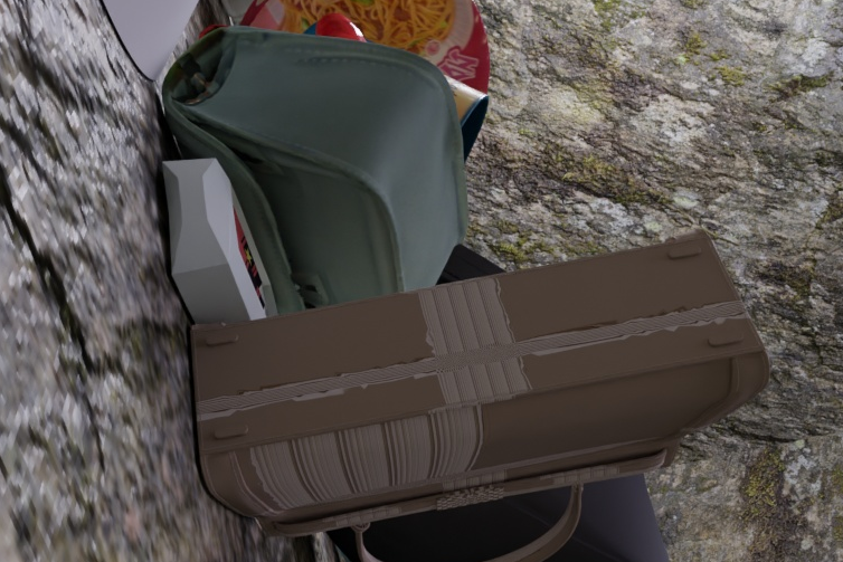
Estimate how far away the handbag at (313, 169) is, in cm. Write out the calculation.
Edges: (170, 130), (462, 130)
Physical size ~ 11.9 cm
Apparent size = 462 - 170 = 292 px
Focal length ~ 1030 px
Depth = focal length * physical size / apparent size = 1030 * 11.9 / 292 = 42.0 cm
